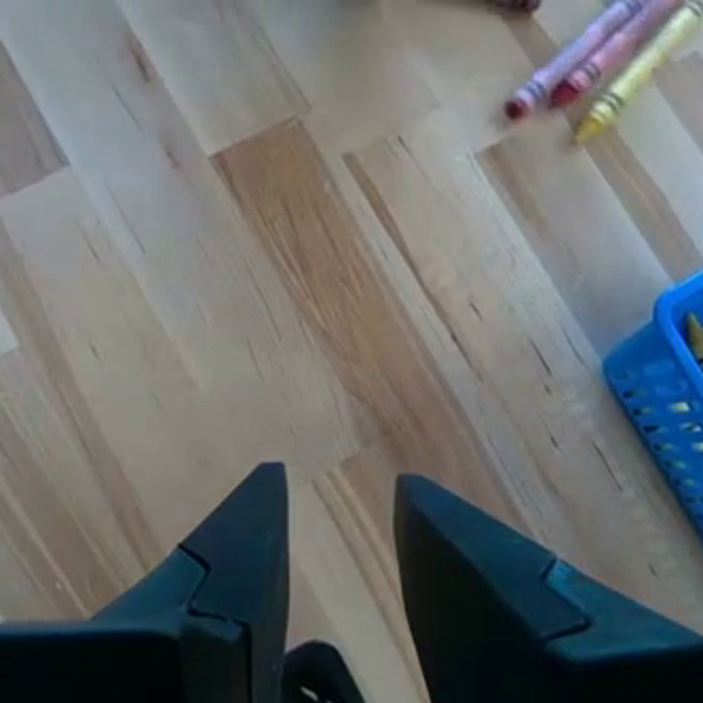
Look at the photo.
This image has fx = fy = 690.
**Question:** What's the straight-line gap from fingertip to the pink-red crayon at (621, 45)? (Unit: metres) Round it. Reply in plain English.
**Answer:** The Euclidean distance from the gripper fingertips to the pink-red crayon at (621, 45) is 0.26 metres.

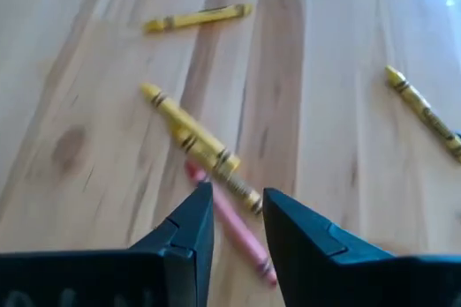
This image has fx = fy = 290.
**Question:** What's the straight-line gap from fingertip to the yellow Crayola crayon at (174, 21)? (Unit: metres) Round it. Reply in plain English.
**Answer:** The Euclidean distance from the gripper fingertips to the yellow Crayola crayon at (174, 21) is 0.18 metres.

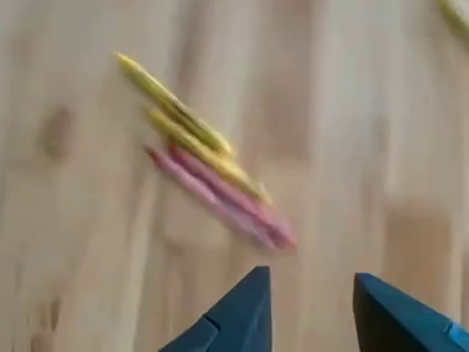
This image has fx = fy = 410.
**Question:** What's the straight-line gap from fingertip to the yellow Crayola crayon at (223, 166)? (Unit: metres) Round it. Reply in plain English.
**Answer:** The Euclidean distance from the gripper fingertips to the yellow Crayola crayon at (223, 166) is 0.14 metres.

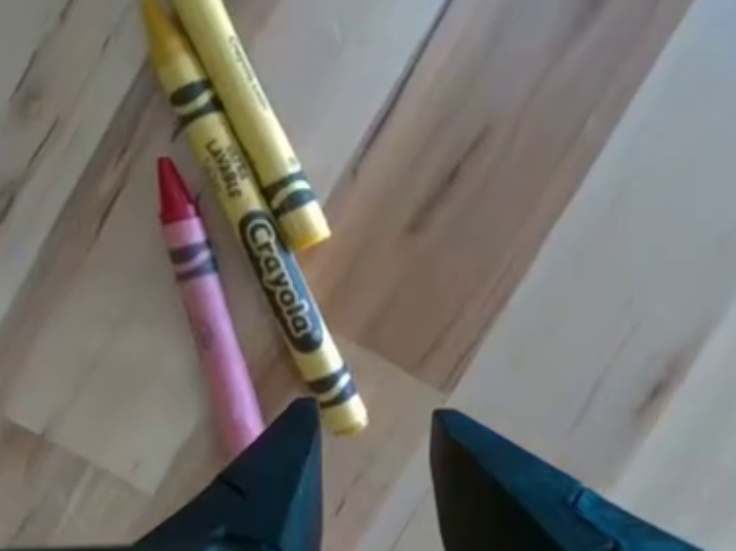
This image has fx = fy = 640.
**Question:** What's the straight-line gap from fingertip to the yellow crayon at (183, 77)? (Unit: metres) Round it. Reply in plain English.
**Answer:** The Euclidean distance from the gripper fingertips to the yellow crayon at (183, 77) is 0.08 metres.

